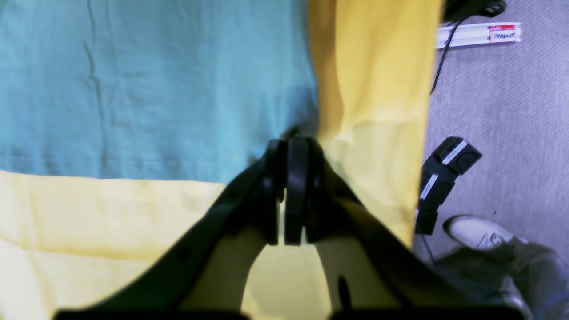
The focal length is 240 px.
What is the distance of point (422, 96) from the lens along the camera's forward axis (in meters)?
0.169

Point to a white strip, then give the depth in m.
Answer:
(479, 33), 0.774 m

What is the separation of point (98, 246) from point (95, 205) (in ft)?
0.146

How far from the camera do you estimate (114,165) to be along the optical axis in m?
0.213

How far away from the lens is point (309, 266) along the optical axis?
0.689 feet

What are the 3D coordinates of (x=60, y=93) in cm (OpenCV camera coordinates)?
(-19.8, -6.0, 20.5)

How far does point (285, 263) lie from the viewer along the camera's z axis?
212 millimetres

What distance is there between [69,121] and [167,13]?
0.429ft

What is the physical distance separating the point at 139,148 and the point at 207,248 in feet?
0.601

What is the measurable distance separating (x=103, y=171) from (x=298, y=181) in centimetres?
21.1

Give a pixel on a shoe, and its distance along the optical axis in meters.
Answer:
(479,230), 0.862 meters

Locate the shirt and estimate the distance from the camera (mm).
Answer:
(155,89), 194 mm

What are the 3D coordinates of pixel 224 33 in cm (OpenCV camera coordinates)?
(-4.8, -9.5, 17.7)

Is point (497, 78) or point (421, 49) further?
point (497, 78)

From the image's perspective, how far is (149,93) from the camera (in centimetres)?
19.5

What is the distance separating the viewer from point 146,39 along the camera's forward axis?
0.609 ft

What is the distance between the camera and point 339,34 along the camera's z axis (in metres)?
0.166

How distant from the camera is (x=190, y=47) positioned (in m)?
0.183

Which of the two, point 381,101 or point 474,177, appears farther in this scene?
point 474,177
